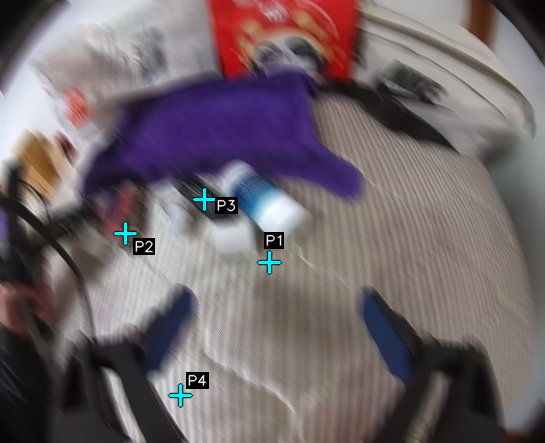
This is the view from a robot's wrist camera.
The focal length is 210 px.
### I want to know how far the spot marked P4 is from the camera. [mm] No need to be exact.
about 115 millimetres

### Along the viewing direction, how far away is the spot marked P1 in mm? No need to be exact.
about 167 millimetres

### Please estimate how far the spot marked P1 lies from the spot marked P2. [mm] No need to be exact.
about 157 millimetres

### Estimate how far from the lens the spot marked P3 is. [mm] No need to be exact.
about 187 millimetres

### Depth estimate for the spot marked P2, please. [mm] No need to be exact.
about 179 millimetres

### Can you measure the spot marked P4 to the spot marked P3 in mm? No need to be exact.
about 176 millimetres

